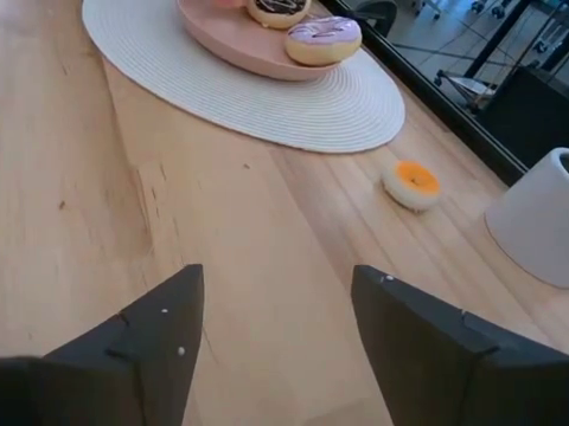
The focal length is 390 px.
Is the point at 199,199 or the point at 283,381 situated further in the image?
the point at 199,199

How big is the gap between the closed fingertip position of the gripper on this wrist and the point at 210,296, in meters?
0.11

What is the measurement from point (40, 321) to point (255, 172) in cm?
17.4

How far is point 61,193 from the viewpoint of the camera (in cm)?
21.2

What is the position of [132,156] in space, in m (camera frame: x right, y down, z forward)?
(-0.103, -0.038, 0.253)

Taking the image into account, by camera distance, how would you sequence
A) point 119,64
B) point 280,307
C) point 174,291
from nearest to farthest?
1. point 174,291
2. point 280,307
3. point 119,64

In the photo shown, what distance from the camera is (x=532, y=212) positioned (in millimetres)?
324

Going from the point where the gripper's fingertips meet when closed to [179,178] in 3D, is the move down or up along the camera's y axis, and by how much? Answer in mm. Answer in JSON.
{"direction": "up", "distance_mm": 43}

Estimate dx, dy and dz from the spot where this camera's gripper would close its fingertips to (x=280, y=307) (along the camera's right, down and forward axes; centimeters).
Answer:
(-0.3, 3.3, 10.9)

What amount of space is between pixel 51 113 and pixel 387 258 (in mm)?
255

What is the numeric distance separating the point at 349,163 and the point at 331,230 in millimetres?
90

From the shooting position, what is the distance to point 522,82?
1.87m

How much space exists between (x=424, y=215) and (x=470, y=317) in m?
0.27

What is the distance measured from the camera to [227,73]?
370 millimetres

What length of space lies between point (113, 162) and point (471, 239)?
0.29 meters

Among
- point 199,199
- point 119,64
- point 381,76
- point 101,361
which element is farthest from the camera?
point 381,76

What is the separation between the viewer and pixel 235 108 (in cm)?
33.5

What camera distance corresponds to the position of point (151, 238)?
0.21 m

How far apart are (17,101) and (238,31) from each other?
0.26 m

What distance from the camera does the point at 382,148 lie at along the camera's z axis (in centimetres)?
38.7

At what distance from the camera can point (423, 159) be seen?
1.330 feet

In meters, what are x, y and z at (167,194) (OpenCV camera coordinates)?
(-0.075, -0.012, 0.243)

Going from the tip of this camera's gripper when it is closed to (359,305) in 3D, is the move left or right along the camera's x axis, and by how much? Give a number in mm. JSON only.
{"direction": "right", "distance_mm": 20}

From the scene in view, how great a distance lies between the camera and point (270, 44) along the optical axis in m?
0.44

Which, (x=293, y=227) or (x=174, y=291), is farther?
(x=293, y=227)

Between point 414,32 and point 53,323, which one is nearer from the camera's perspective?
point 53,323

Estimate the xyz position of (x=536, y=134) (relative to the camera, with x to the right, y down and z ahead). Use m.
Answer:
(1.127, -0.355, 1.848)
